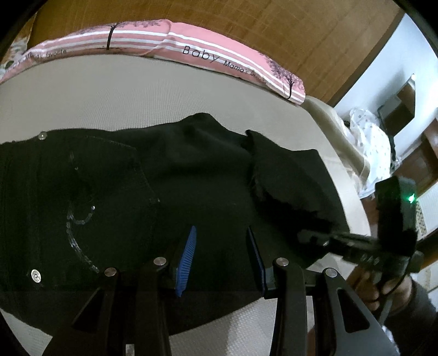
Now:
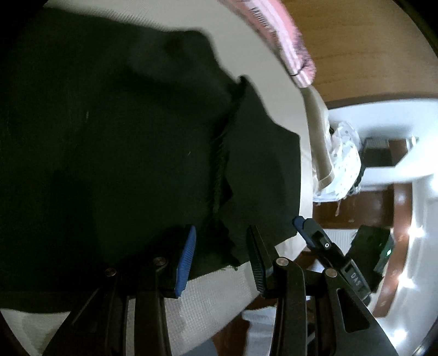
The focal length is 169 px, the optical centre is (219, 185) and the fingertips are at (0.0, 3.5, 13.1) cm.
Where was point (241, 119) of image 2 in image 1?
[261, 161]
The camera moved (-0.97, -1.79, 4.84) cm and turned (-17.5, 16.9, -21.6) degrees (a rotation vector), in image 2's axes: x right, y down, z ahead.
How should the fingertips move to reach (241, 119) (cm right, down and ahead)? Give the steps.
Same point in image 1: (261, 161)
Lens distortion: small
With the camera's turn undone = (261, 161) rotated by (17.5, -16.9, 21.6) degrees = (229, 116)
Shift in x = 229 - 241 = -12 px
Pixels from centre = 229 - 219 = 10 px
Depth = (focal length · move right - pixels from centre · move ahead) / shift = (169 · (-0.97) - 10 · 4.84) / (-12) = (-163.93 - 48.4) / (-12) = -212.33 / (-12) = 17.7 cm
Right of the camera ≈ 2.4 cm
Down from the camera ≈ -7.3 cm
Offset = (right, down, depth) - fingertips = (2.4, -7.3, 17.7) - (0.0, 3.5, 13.1) = (2.4, -10.8, 4.6) cm
Between the fingers? no
